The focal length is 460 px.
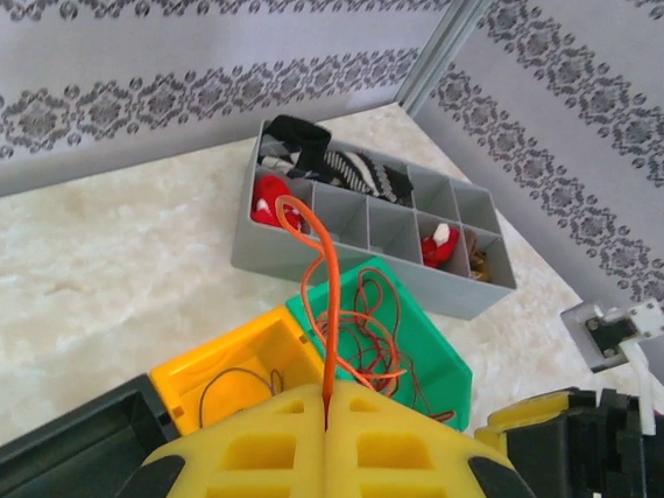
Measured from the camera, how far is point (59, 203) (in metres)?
0.440

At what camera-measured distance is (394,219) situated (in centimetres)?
51.9

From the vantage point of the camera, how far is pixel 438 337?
430 millimetres

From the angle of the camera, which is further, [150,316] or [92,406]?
[150,316]

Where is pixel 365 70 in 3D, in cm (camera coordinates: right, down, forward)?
(4.9, -26.5, 67.6)

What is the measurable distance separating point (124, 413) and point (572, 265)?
0.653 meters

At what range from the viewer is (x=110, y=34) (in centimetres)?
37.9

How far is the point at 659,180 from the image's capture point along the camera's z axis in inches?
23.32

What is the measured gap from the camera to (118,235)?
44.7cm

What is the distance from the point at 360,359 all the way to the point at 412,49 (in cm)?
50.1

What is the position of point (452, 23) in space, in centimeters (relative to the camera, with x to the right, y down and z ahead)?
(18.5, -34.5, 69.6)

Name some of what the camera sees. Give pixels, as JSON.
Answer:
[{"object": "orange wire", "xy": [331, 318]}]

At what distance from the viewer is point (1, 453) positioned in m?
0.255

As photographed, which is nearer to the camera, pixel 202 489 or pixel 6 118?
pixel 202 489

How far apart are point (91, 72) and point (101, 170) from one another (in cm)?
12.4

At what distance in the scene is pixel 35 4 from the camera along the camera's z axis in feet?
1.062

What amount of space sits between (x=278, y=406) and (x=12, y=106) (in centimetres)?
41.7

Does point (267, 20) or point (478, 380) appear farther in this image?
point (478, 380)
